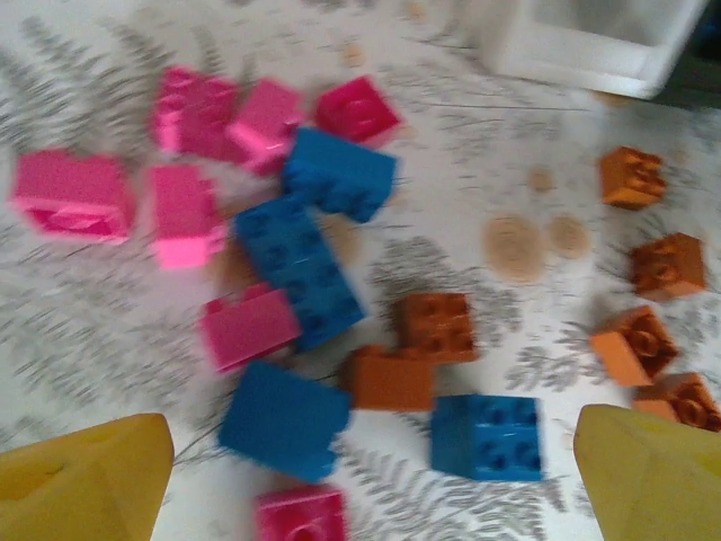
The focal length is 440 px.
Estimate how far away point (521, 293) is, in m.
0.24
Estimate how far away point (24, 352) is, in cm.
16.0
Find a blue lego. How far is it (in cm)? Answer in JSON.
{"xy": [484, 436], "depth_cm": 16.6}
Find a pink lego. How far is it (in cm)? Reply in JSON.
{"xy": [73, 197], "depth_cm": 15.1}
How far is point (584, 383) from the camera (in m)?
0.23
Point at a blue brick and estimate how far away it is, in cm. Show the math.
Location: (284, 419)
Edges: (232, 401), (332, 439)
Size in pixels = sqrt((332 - 232)^2 + (439 - 401)^2) = 107 px
Physical size ≈ 3.8 cm
Depth = focal length * physical size / size in pixels = 440 * 3.8 / 107 = 15.6 cm
